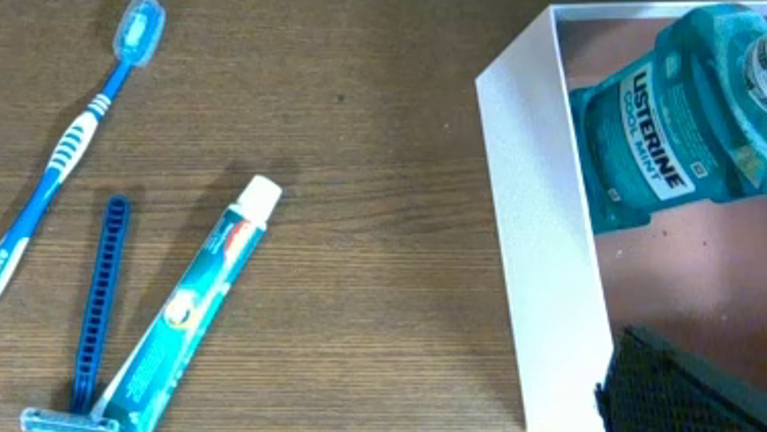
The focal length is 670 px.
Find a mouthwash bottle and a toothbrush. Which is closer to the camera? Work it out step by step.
Mouthwash bottle: at (694, 132), depth ≈ 25.1 cm
Toothbrush: at (146, 15), depth ≈ 35.1 cm
Depths: 25.1 < 35.1
Closer: mouthwash bottle
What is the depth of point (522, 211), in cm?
32.4
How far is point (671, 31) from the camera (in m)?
0.259
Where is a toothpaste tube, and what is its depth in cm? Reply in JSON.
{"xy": [121, 420], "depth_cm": 30.4}
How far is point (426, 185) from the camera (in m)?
0.361
